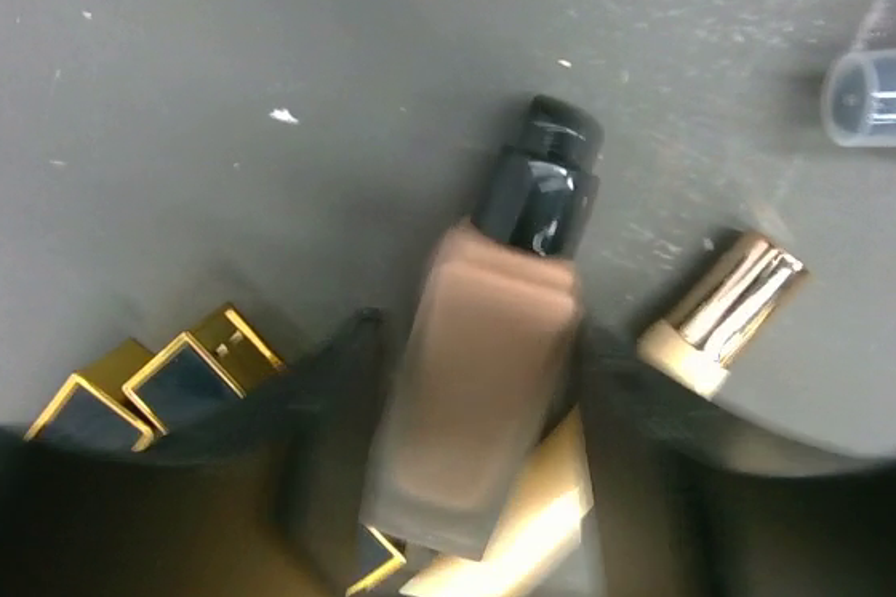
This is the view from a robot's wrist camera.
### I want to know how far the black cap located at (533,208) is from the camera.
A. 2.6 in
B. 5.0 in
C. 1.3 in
B. 5.0 in

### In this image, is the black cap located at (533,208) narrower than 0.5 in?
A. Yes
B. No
B. No

